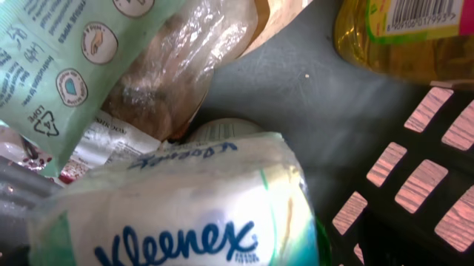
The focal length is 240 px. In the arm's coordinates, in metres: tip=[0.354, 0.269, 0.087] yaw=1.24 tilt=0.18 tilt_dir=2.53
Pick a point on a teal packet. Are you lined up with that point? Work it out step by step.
Teal packet: at (72, 41)
Where the gripper would land: (231, 157)
Offset right in the picture: about -0.053 m
Offset up in the picture: about 0.066 m
Picture right, in the arm's axes = (cos(yaw), sin(yaw)) = (cos(1.24), sin(1.24)) = (0.325, 0.946)
Picture up, in the arm's axes = (-sin(yaw), cos(yaw)) = (-0.946, 0.325)
Move = offset right * picture right + offset up * picture up = -0.053 * (0.325, 0.946) + 0.066 * (-0.946, 0.325) = (-0.080, -0.029) m
New position = tip + move = (0.354, 0.269) + (-0.080, -0.029) = (0.274, 0.240) m
Length of the move = sqrt((-0.080)^2 + (-0.029)^2) = 0.085 m
Lined up (within 0.02 m)? 0.085 >= 0.02, so no
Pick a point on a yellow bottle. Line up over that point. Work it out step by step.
Yellow bottle: at (405, 38)
Where the gripper would land: (231, 157)
Offset right in the picture: about 0.063 m
Offset up in the picture: about 0.069 m
Picture right, in the arm's axes = (cos(yaw), sin(yaw)) = (cos(1.24), sin(1.24)) = (0.325, 0.946)
Picture up, in the arm's axes = (-sin(yaw), cos(yaw)) = (-0.946, 0.325)
Move = offset right * picture right + offset up * picture up = 0.063 * (0.325, 0.946) + 0.069 * (-0.946, 0.325) = (-0.045, 0.082) m
New position = tip + move = (0.354, 0.269) + (-0.045, 0.082) = (0.309, 0.351) m
Length of the move = sqrt((-0.045)^2 + 0.082^2) = 0.094 m
Lined up before the move (within 0.02 m)? 0.094 >= 0.02, so no
